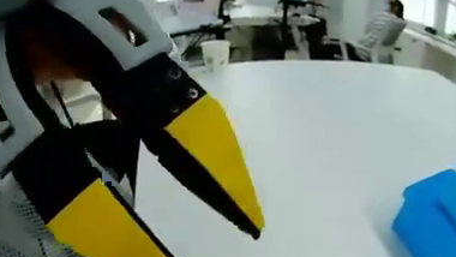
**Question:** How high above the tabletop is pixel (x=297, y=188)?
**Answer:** 0.000 m

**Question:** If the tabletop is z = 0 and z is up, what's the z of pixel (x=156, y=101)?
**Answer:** 0.181 m

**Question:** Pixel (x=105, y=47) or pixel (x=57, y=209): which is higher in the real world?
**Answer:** pixel (x=105, y=47)

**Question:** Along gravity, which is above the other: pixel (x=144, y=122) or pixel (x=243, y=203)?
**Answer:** pixel (x=144, y=122)

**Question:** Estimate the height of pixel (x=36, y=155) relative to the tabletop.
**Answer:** 0.180 m

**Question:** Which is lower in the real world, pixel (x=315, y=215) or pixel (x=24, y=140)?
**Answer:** pixel (x=315, y=215)

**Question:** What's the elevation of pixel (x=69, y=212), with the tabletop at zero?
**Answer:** 0.167 m

